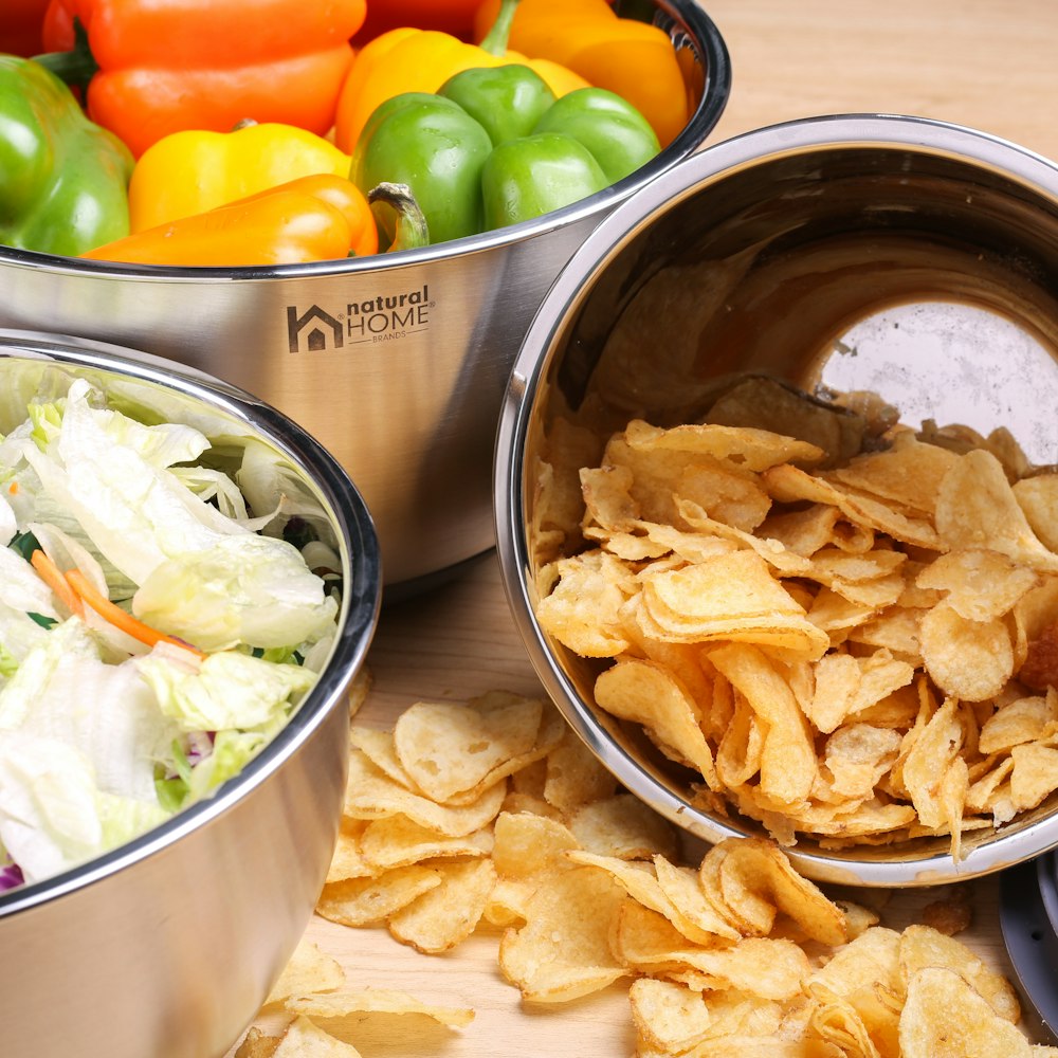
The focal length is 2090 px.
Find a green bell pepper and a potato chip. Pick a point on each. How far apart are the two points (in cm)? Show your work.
Green bell pepper: pixel (500, 149), depth ≈ 56.3 cm
Potato chip: pixel (722, 444), depth ≈ 55.5 cm
Offset in the image plane ≈ 9.9 cm
Depth offset = 56.3 − 55.5 = 0.8 cm
Distance = √(offset in the image plane² + depth offset²) = √(9.9² + 0.8²) = 9.9 cm
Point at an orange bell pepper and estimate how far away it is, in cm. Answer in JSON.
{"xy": [259, 229], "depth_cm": 54.1}
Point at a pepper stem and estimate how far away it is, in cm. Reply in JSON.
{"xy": [72, 60], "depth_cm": 62.9}
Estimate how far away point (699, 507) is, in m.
0.555
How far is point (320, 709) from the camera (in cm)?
44.2
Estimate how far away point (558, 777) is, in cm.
56.5
